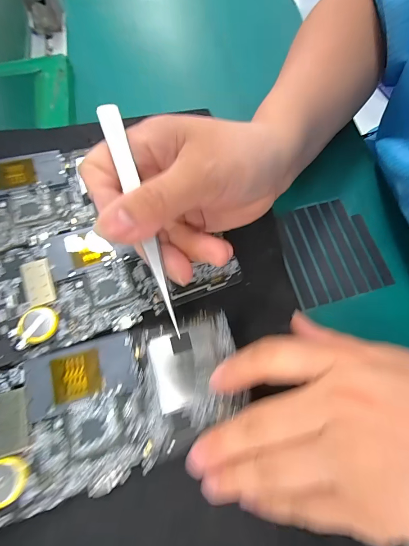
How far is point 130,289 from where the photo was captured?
198 mm

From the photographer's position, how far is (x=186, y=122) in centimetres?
14.9

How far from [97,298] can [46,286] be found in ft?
0.101

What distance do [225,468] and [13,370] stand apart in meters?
0.128

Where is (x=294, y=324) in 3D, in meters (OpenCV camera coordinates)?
(0.062, 0.034, 0.190)

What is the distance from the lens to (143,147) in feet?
0.493

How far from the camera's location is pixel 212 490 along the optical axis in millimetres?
156

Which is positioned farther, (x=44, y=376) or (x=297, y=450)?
(x=44, y=376)

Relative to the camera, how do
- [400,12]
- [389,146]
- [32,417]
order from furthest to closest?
[389,146] > [400,12] > [32,417]

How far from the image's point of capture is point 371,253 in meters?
0.244

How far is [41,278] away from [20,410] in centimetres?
7.4

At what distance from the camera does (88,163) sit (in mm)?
151

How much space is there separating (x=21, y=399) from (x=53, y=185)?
5.55 inches

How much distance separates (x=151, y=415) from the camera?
17.3cm

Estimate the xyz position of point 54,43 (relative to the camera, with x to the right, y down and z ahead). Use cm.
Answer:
(-18.0, -28.3, 36.0)

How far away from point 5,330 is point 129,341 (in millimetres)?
70

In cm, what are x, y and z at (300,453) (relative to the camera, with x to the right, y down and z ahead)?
(4.3, 7.8, 12.5)

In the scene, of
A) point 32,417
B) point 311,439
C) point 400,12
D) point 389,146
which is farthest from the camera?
point 389,146

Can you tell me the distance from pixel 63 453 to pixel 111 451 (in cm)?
2.4

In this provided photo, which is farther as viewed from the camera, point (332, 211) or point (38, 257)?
point (332, 211)

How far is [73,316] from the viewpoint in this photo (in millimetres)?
190

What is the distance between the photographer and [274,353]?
0.481 feet

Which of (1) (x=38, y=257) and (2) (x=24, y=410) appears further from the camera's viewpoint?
(1) (x=38, y=257)
